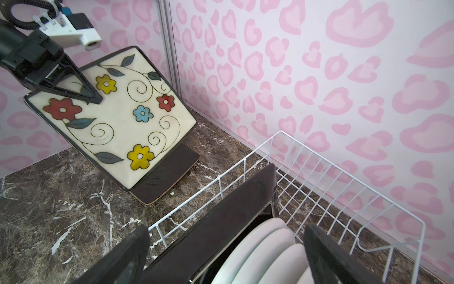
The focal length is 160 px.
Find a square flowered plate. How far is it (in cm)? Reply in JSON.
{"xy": [125, 132], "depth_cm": 32.2}
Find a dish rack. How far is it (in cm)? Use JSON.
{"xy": [324, 197], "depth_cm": 46.3}
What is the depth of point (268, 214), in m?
0.23
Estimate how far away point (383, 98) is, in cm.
30.9
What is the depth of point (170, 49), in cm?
65.9
